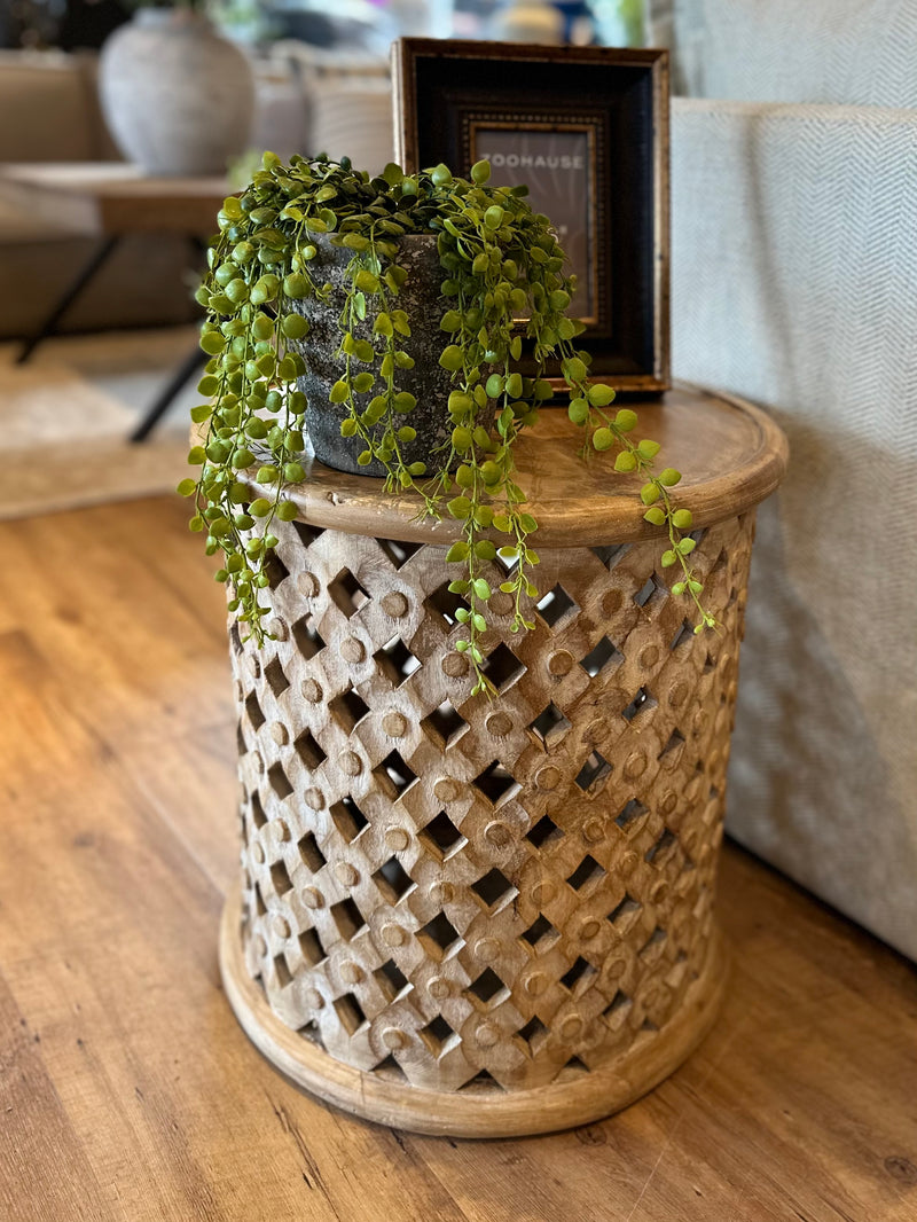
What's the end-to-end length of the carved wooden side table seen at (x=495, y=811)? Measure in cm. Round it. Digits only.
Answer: 48
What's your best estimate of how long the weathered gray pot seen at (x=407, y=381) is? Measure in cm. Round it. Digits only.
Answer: 14
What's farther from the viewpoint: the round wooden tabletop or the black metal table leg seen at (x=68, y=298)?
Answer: black metal table leg
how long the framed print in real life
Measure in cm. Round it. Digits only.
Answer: 27
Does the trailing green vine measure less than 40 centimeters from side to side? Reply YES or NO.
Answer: YES
